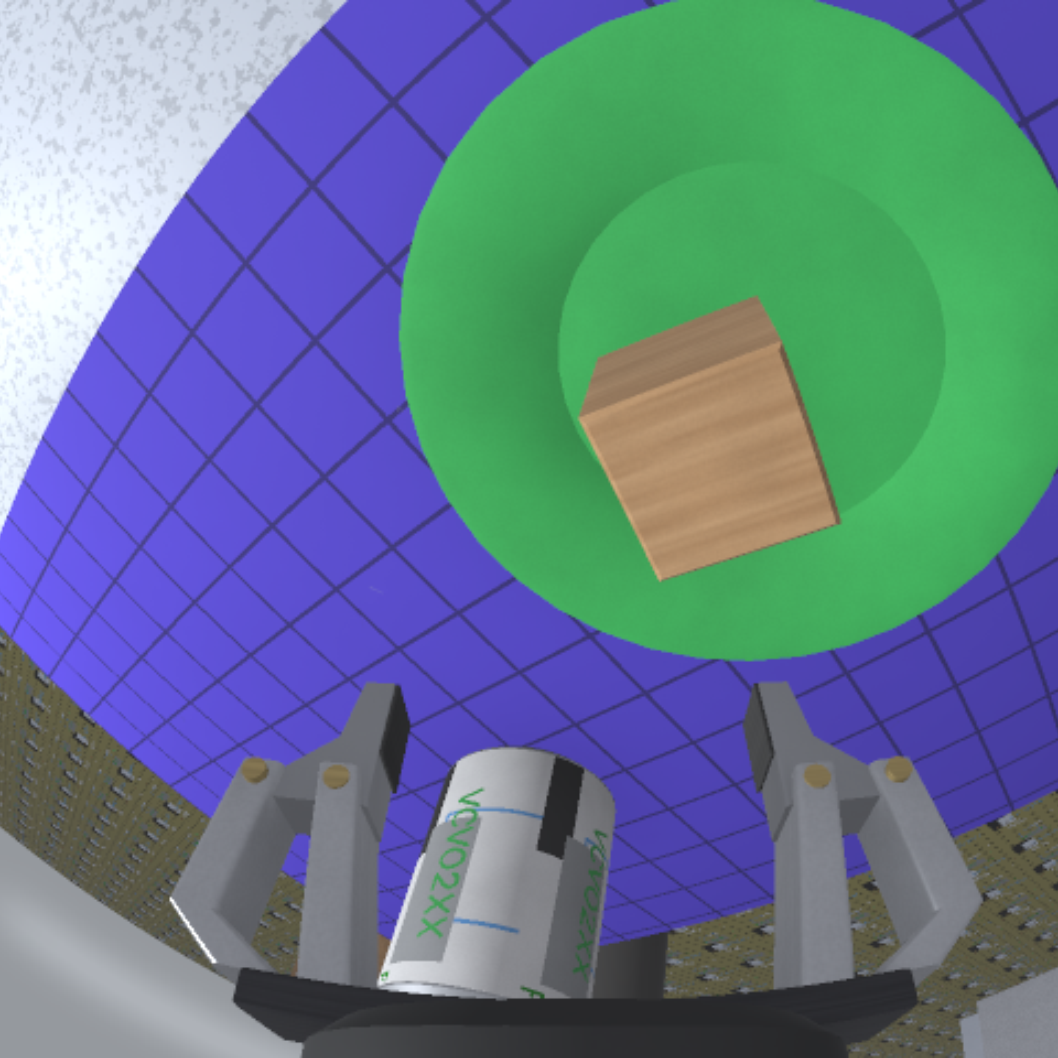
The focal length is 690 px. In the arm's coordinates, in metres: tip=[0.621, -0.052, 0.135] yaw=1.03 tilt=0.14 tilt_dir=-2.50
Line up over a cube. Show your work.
Cube: pixel (708, 441)
Going straight down, the gripper lands at: (613, 498)
Offset right in the picture ≈ 0.023 m
Offset up in the picture ≈ 0.038 m
Picture right, in the arm's axes = (cos(yaw), sin(yaw)) = (cos(1.03), sin(1.03)) = (0.515, 0.857)
Picture up, in the arm's axes = (-sin(yaw), cos(yaw)) = (-0.857, 0.515)
Move = offset right × picture right + offset up × picture up = 0.023 × (0.515, 0.857) + 0.038 × (-0.857, 0.515) = (-0.021, 0.039) m
Target = tip + move = (0.621, -0.052) + (-0.021, 0.039) = (0.600, -0.013) m
Length of the move = √((-0.021)² + 0.039²) = 0.044 m
Lined up before moving (within 0.02 m)? 0.044 ≥ 0.02, so no
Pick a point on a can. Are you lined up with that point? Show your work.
Can: pixel (508, 882)
Going straight down, the gripper lands at: (613, 498)
Offset right in the picture ≈ -0.026 m
Offset up in the picture ≈ -0.114 m
Picture right, in the arm's axes = (cos(yaw), sin(yaw)) = (cos(1.03), sin(1.03)) = (0.515, 0.857)
Picture up, in the arm's axes = (-sin(yaw), cos(yaw)) = (-0.857, 0.515)
Move = offset right × picture right + offset up × picture up = -0.026 × (0.515, 0.857) + (-0.114) × (-0.857, 0.515) = (0.084, -0.081) m
Target = tip + move = (0.621, -0.052) + (0.084, -0.081) = (0.705, -0.133) m
Length of the move = √(0.084² + (-0.081)²) = 0.117 m
Lined up (within 0.02 m)? 0.117 ≥ 0.02, so no
